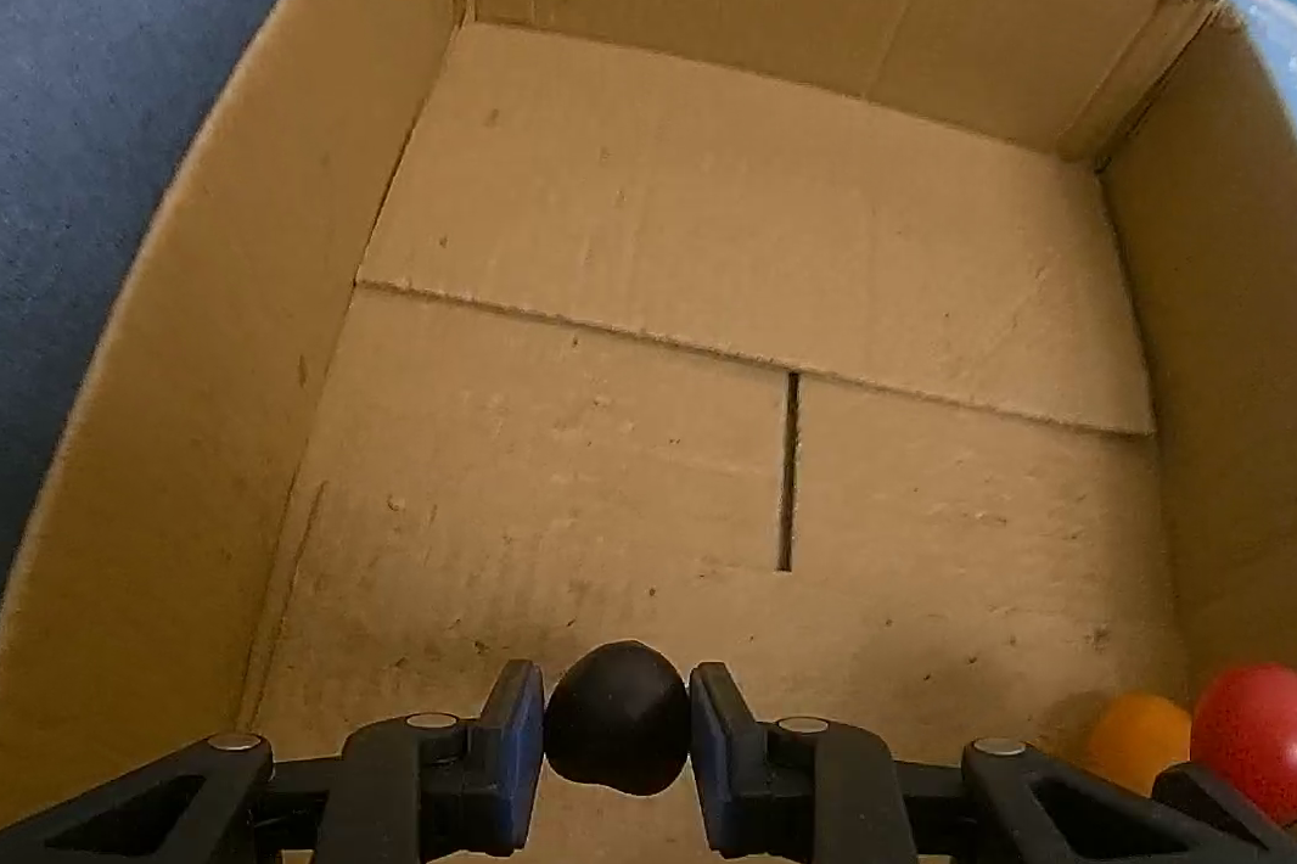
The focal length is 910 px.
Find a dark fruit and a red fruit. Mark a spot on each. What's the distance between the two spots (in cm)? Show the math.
Dark fruit: pixel (616, 718), depth ≈ 13.7 cm
Red fruit: pixel (1264, 729), depth ≈ 11.9 cm
Gap in the image plane ≈ 10.9 cm
Depth gap = 13.7 - 11.9 = 1.8 cm
Straight-line distance = √(gap in the image plane² + depth gap²) = √(10.9² + 1.8²) = 11.0 cm
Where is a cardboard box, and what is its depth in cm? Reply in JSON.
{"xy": [778, 257], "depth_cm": 28.0}
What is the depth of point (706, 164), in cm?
29.1
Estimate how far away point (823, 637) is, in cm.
23.1
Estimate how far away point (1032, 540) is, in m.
0.25
